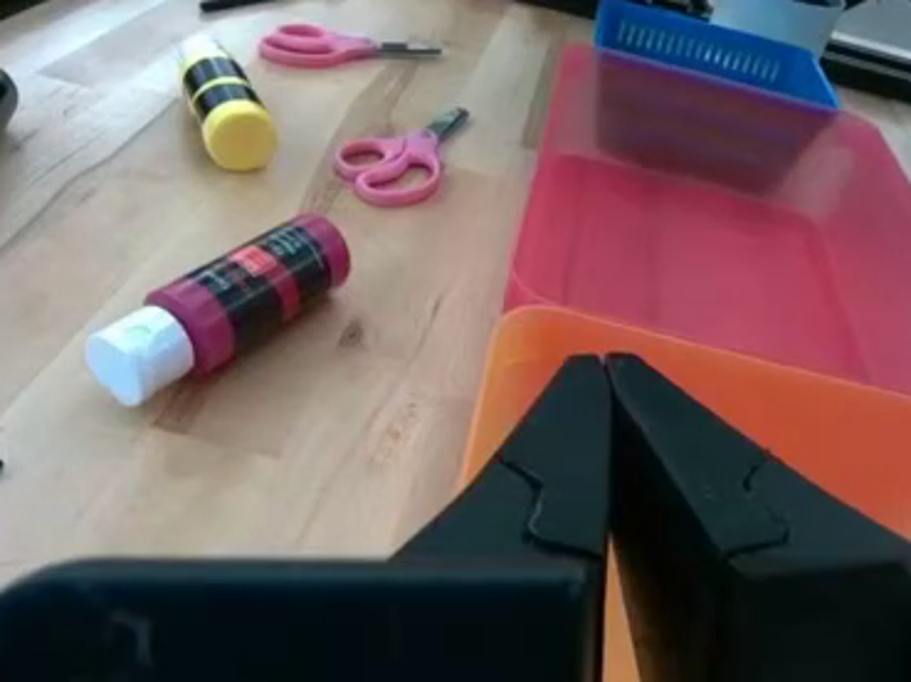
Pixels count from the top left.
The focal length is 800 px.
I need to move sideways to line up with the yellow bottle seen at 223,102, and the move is 16 centimeters to the left.
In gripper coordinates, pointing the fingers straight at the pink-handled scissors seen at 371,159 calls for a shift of 10 centimeters to the left and 5 centimeters down.
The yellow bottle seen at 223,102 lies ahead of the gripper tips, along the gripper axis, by 29 centimeters.
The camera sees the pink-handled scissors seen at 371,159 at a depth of 43 centimeters.
